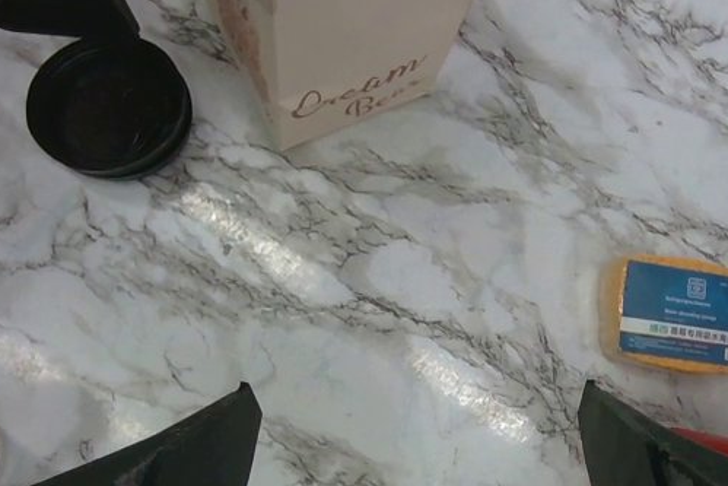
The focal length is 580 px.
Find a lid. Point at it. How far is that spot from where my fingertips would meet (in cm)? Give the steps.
Where the fingertips would meet: pixel (416, 403), depth ≈ 14.9 cm
Lid: pixel (110, 108), depth ≈ 35.4 cm
Forward = object depth - fingertip depth = 35.4 - 14.9 = 20.5 cm
Right of the fingertips ≈ -20.0 cm
Down from the fingertips ≈ -15.6 cm
Total distance = √(forward² + right² + down²) = √(20.5² + (-20.0)² + (-15.6)²) = 32.6 cm
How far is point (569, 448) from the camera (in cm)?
39.4
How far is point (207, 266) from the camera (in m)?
0.370
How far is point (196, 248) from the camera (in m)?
0.369
